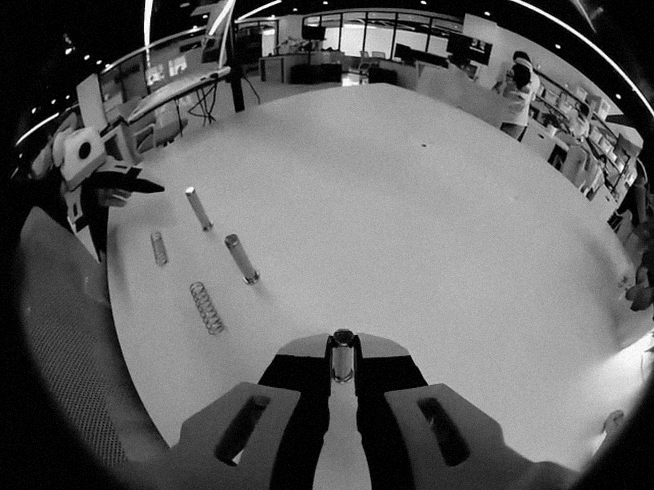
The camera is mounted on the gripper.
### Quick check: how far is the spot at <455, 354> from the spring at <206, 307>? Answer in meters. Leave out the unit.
0.231

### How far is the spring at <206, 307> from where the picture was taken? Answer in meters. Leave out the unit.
0.171

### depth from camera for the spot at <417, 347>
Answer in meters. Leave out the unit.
0.158

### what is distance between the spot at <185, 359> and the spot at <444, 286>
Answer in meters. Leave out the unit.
0.257

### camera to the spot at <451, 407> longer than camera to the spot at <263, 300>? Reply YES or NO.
NO

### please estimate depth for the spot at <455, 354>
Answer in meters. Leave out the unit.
0.151

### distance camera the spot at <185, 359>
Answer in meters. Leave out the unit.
0.137

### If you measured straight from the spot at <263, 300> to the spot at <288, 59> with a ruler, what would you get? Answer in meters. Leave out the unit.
5.255

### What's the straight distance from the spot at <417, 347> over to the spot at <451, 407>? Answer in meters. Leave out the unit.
0.126

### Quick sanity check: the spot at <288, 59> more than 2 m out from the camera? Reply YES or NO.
YES

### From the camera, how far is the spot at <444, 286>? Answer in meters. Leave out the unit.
0.196

